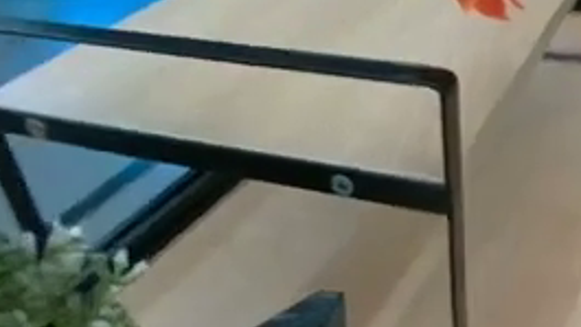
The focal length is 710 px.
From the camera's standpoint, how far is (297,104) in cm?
27.2

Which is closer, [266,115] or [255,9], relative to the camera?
[266,115]

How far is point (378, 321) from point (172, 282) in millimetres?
129

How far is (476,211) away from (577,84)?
7.50 inches

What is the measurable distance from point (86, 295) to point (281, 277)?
204mm

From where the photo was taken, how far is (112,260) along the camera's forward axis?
0.23 metres

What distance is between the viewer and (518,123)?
51.4 cm

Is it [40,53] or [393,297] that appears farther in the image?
[393,297]

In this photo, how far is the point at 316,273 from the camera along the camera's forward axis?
41.4 cm

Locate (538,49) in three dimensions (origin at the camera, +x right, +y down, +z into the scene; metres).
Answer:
(0.106, -0.049, 0.293)

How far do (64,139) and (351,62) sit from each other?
0.13 m

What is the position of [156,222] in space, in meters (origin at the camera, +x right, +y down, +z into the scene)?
(-0.079, 0.037, 0.461)

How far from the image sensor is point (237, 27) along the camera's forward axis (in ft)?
1.14

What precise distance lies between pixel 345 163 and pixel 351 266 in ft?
0.64

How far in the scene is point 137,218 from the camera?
46.5 centimetres

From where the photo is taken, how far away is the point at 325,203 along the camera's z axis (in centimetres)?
47.4

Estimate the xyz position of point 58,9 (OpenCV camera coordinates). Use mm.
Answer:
(-913, -616, 3151)

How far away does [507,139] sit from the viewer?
19.64 inches

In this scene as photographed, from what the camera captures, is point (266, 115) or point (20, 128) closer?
point (266, 115)

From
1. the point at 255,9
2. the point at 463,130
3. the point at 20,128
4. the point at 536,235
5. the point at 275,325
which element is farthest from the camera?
the point at 536,235

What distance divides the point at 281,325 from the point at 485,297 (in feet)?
1.00

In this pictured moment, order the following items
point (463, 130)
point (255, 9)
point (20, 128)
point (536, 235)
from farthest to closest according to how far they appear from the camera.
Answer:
point (536, 235) > point (255, 9) > point (20, 128) > point (463, 130)

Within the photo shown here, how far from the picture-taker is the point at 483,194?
45.0cm
